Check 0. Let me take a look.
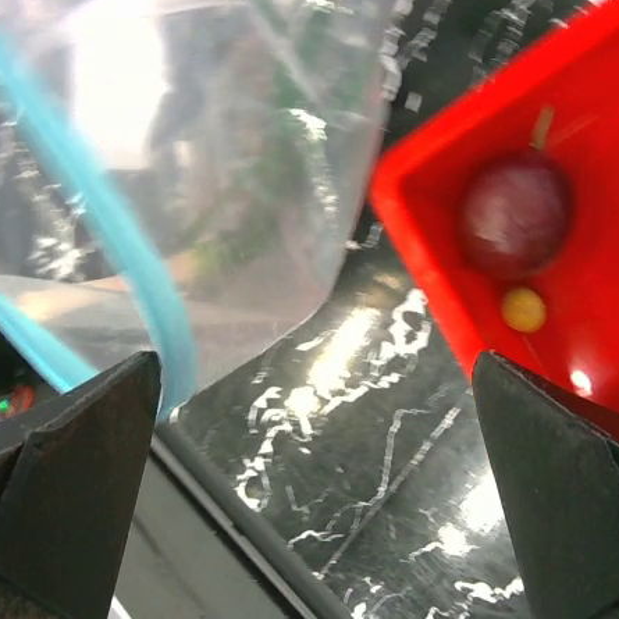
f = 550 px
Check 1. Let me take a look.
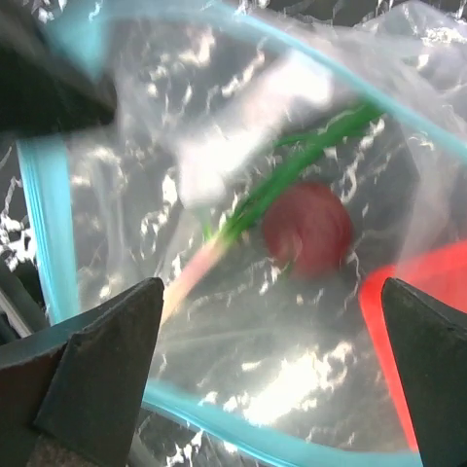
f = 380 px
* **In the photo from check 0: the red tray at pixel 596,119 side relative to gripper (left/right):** right
